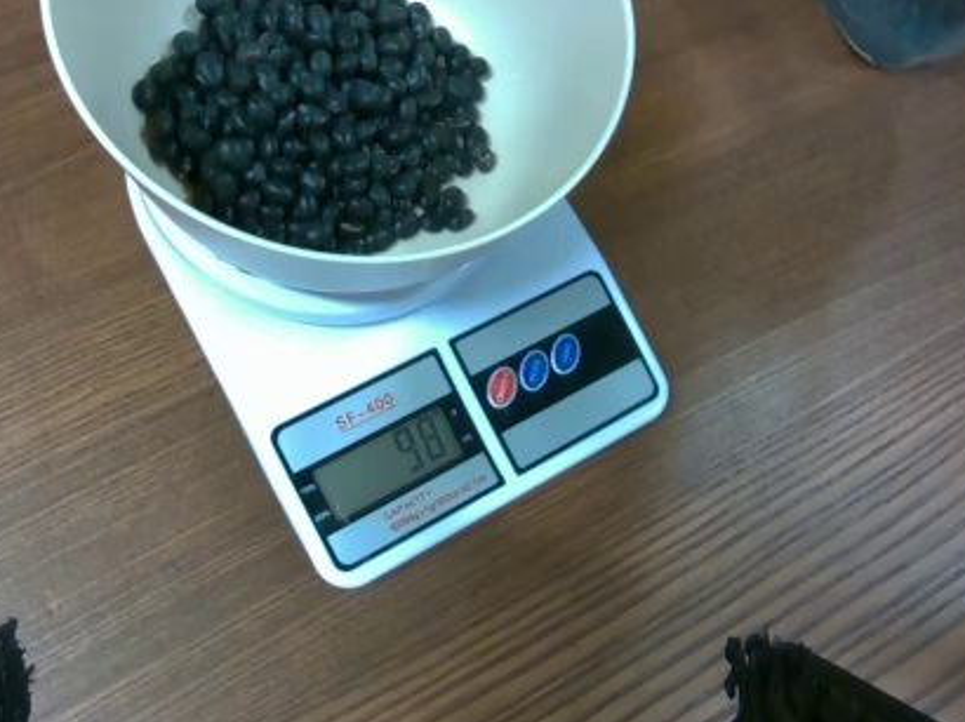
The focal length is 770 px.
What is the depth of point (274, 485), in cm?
26.2
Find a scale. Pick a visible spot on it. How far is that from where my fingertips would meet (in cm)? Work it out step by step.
Where the fingertips would meet: at (393, 674), depth ≈ 9.5 cm
Scale: at (427, 398), depth ≈ 27.5 cm
Forward = object depth − fingertip depth = 27.5 − 9.5 = 18.0 cm
Right of the fingertips ≈ 1.0 cm
Down from the fingertips ≈ -3.6 cm
Total distance = √(forward² + right² + down²) = √(18.0² + 1.0² + (-3.6)²) = 18.4 cm
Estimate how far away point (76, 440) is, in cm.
27.4
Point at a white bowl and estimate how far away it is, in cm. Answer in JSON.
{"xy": [547, 27], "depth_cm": 26.0}
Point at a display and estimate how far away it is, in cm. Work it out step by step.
Pixel: (410, 450)
Edge pixels: (325, 499), (452, 428)
Apparent size = √((452 − 325)² + (499 − 428)²) = 145 px
Physical size ≈ 5.2 cm
Depth = focal length × physical size / apparent size = 770 × 5.2 / 145 = 27.6 cm
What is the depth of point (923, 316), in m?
0.341
